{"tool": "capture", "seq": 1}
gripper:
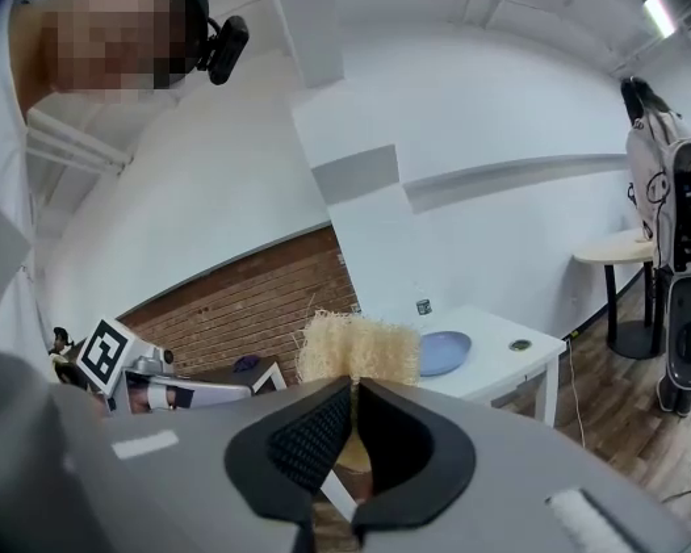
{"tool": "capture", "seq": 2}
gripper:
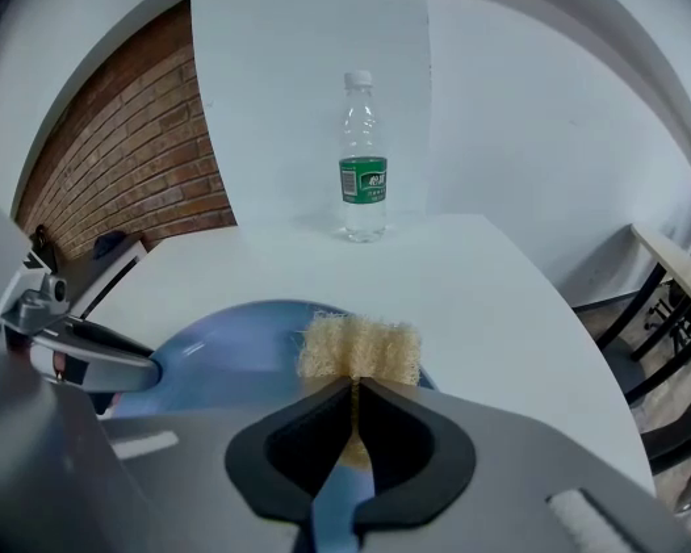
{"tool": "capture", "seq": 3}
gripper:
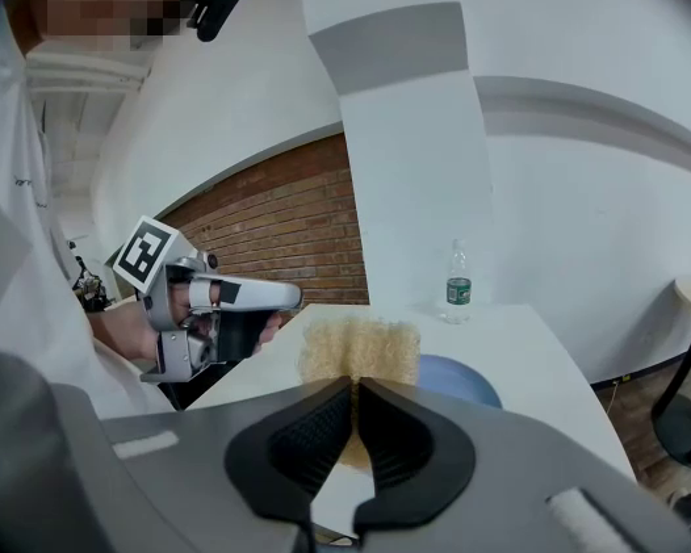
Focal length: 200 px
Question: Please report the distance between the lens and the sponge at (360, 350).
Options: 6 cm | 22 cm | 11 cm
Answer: 11 cm

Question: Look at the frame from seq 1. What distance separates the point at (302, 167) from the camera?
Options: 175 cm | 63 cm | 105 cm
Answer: 105 cm

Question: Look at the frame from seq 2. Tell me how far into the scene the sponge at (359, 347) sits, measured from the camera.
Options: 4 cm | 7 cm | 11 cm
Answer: 11 cm

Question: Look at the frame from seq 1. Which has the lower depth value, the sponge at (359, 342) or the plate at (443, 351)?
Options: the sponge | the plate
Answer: the sponge

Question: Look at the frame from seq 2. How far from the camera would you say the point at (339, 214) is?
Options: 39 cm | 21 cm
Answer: 39 cm

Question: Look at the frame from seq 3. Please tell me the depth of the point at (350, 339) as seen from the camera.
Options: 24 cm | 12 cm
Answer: 12 cm

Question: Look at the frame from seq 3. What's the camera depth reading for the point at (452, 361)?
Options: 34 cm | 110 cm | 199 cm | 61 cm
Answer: 34 cm

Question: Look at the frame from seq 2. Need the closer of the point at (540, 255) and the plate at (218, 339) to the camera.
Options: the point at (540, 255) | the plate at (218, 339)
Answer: the plate at (218, 339)

